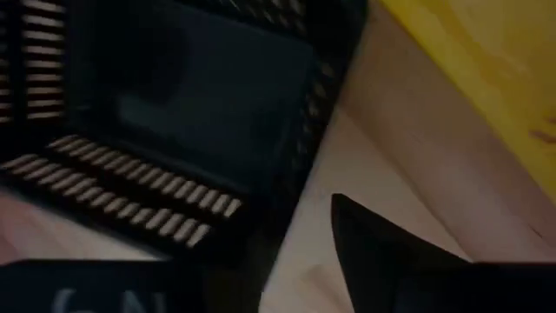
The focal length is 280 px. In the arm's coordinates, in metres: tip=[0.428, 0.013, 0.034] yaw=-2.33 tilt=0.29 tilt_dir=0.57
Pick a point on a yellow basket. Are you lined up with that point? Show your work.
Yellow basket: pixel (487, 38)
Where the gripper would land: (320, 178)
Error right in the image ~ 0.061 m
Error up in the image ~ 0.063 m
Image right, in the arm's axes = (cos(yaw), sin(yaw)) = (cos(-2.33), sin(-2.33)) = (-0.688, -0.725)
Image up, in the arm's axes = (-sin(yaw), cos(yaw)) = (0.725, -0.688)
Move = error right * image right + error up * image up = 0.061 * (-0.688, -0.725) + 0.063 * (0.725, -0.688) = (0.004, -0.088) m
Goal = tip + move = (0.428, 0.013) + (0.004, -0.088) = (0.432, -0.075) m
Distance to move = sqrt(0.004**2 + (-0.088)**2) = 0.088 m
Lined up (within 0.02 m)? 0.088 >= 0.02, so no
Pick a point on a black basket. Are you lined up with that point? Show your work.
Black basket: pixel (168, 95)
Where the gripper would land: (320, 178)
Error right in the image ~ -0.078 m
Error up in the image ~ 0.040 m
Image right, in the arm's axes = (cos(yaw), sin(yaw)) = (cos(-2.33), sin(-2.33)) = (-0.688, -0.725)
Image up, in the arm's axes = (-sin(yaw), cos(yaw)) = (0.725, -0.688)
Move = error right * image right + error up * image up = -0.078 * (-0.688, -0.725) + 0.040 * (0.725, -0.688) = (0.083, 0.029) m
Goal = tip + move = (0.428, 0.013) + (0.083, 0.029) = (0.511, 0.042) m
Distance to move = sqrt(0.083**2 + 0.029**2) = 0.088 m
Lined up (within 0.02 m)? 0.088 >= 0.02, so no
